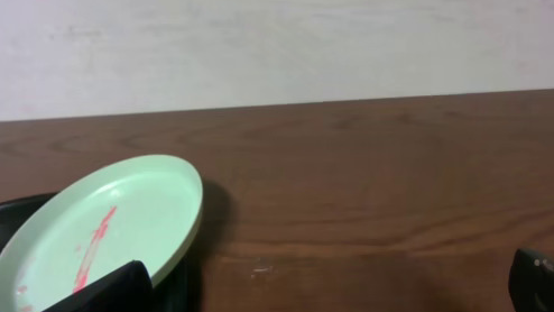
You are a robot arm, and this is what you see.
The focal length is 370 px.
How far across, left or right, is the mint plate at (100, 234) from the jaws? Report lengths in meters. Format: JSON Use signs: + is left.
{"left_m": 0.209}
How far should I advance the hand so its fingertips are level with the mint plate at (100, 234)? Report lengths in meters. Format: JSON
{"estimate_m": 0.206}
